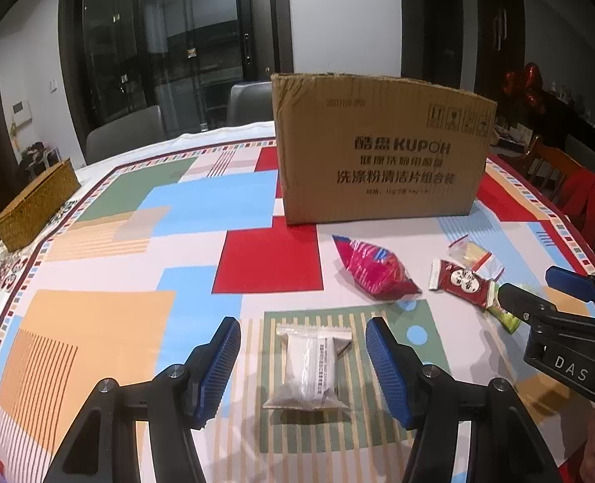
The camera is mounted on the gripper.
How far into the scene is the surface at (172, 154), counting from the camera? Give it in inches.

21.2

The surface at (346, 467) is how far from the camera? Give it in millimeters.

102

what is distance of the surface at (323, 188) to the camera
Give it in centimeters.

24.2

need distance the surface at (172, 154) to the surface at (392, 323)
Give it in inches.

23.1

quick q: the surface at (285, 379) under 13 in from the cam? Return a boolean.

True

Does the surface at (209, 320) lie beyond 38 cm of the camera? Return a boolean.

False

